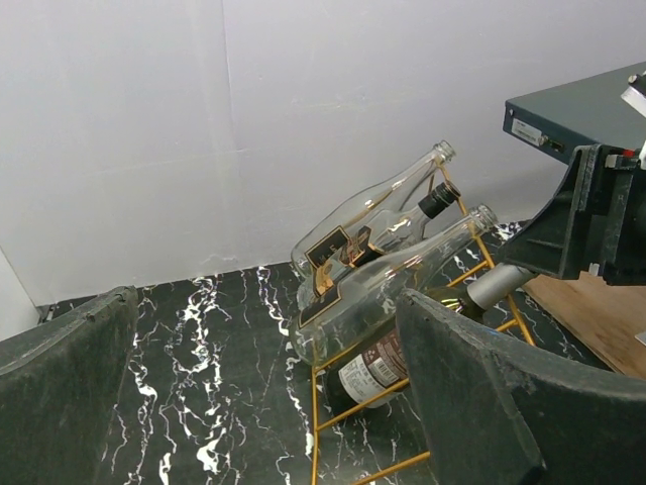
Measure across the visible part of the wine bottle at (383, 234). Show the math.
True size ≈ 26.1 cm
Opposite edges: (303, 281), (458, 192)
Size in the image = √((458 − 303)² + (281 − 192)²) = 179 px
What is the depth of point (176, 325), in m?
0.714
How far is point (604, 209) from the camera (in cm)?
31.1
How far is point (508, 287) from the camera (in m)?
0.401
